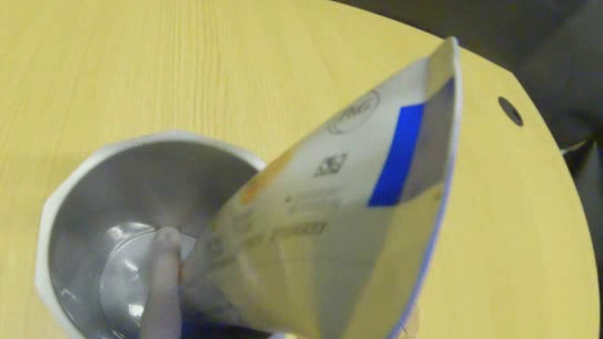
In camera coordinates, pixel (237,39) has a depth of 34.2cm.
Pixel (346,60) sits 38.9cm from the camera.
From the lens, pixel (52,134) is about 20.7cm away.
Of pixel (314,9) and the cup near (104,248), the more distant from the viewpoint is pixel (314,9).
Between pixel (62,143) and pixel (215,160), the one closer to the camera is pixel (215,160).
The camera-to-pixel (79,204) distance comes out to 9.9cm.
